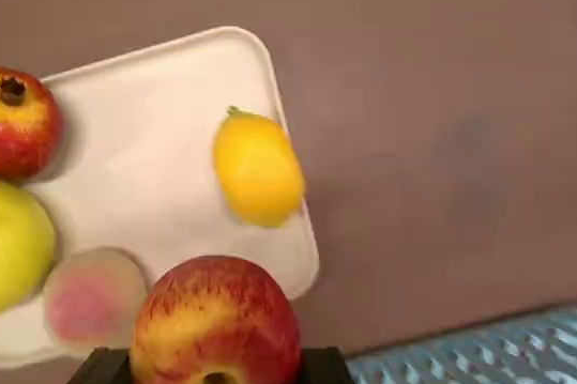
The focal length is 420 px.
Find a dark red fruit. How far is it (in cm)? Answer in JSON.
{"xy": [2, 122], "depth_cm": 27.2}
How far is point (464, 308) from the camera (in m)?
0.355
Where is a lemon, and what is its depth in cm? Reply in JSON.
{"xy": [259, 169], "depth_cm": 27.9}
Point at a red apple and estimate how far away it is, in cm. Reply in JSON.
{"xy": [216, 356], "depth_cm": 12.2}
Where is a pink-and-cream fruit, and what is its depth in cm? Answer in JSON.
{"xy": [93, 300], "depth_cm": 28.9}
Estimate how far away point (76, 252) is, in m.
0.351
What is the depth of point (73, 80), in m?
0.330
